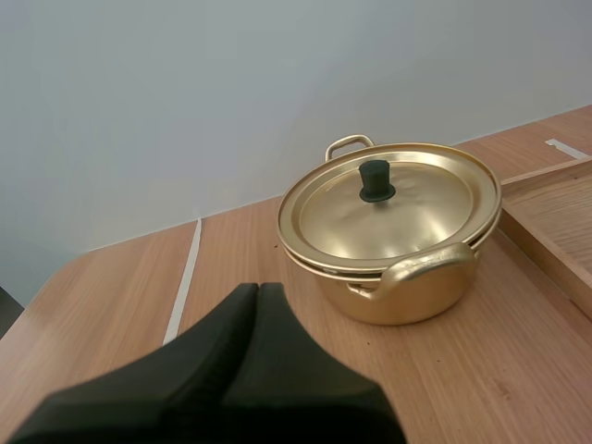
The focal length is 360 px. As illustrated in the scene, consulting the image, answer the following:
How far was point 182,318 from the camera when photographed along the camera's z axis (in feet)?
1.141

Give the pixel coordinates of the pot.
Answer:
(411, 294)

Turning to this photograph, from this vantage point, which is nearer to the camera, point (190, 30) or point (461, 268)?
point (461, 268)

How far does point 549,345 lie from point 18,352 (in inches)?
18.89

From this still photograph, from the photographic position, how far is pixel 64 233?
0.506 metres

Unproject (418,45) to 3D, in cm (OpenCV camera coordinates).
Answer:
(13.6, -20.6, 41.9)

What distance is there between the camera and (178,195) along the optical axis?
1.612ft

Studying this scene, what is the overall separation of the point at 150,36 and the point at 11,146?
0.225m

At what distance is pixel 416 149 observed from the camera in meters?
0.328

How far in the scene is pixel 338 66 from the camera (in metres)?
0.423

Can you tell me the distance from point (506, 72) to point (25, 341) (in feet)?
2.095

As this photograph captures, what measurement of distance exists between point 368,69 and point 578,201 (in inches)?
10.20

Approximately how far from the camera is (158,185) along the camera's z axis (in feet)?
1.579

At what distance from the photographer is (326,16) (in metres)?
0.394

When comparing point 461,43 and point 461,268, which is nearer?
point 461,268

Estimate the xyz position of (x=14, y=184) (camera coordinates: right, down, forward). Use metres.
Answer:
(-0.374, -0.047, 0.462)

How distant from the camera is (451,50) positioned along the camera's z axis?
1.394ft

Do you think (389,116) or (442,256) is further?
(389,116)
